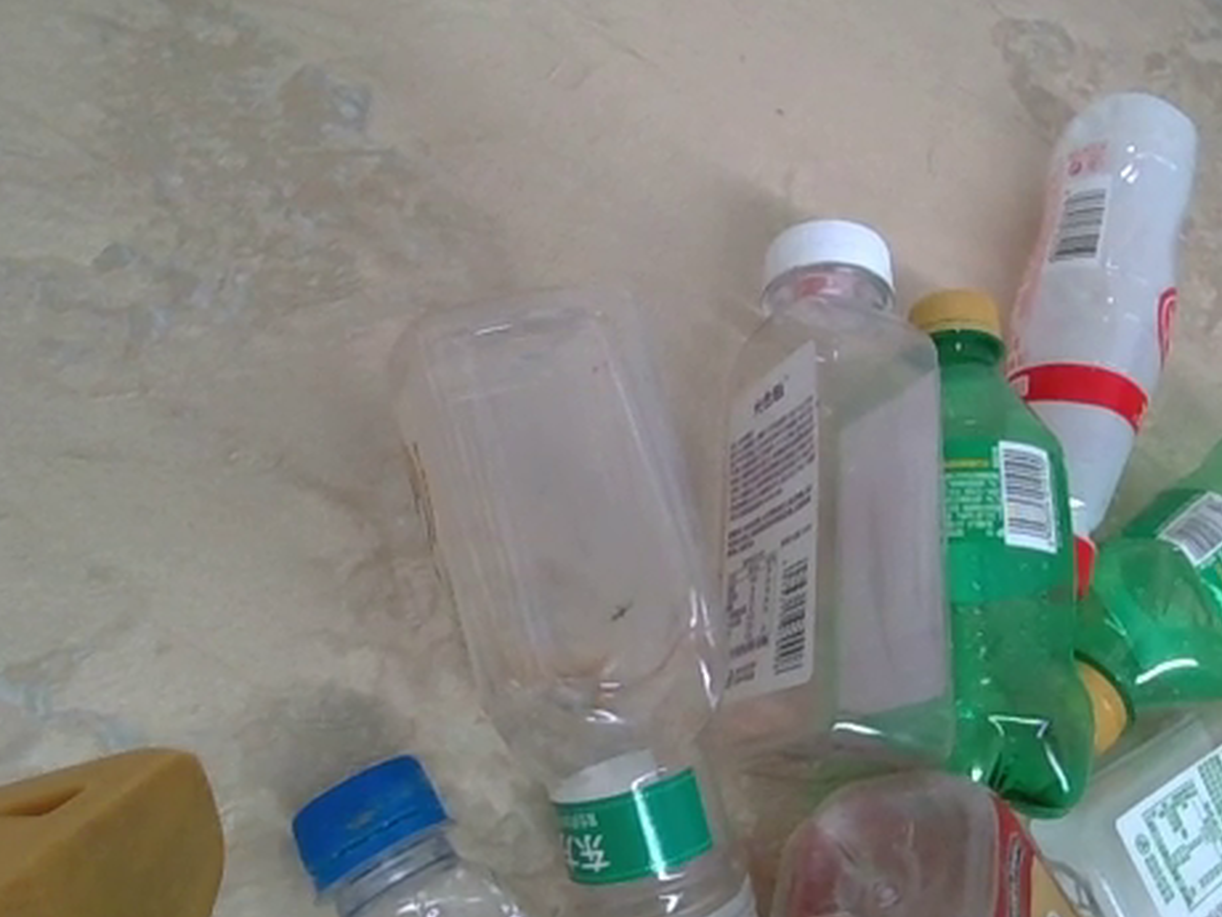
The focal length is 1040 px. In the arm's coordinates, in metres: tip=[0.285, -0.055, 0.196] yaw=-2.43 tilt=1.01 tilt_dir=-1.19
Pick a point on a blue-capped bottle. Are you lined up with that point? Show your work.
Blue-capped bottle: pixel (405, 907)
Going straight down, the gripper lands at: (385, 866)
Offset right in the picture ~ 0.005 m
Offset up in the picture ~ -0.008 m
Picture right, in the arm's axes = (cos(yaw), sin(yaw)) = (cos(-2.43), sin(-2.43)) = (-0.757, -0.653)
Picture up, in the arm's axes = (-sin(yaw), cos(yaw)) = (0.653, -0.757)
Move = offset right * picture right + offset up * picture up = 0.005 * (-0.757, -0.653) + (-0.008) * (0.653, -0.757) = (-0.009, 0.003) m
Target = tip + move = (0.285, -0.055) + (-0.009, 0.003) = (0.276, -0.052) m
Length of the move = sqrt((-0.009)**2 + 0.003**2) = 0.009 m
Lined up (within 0.02 m)? 0.009 < 0.02, so yes
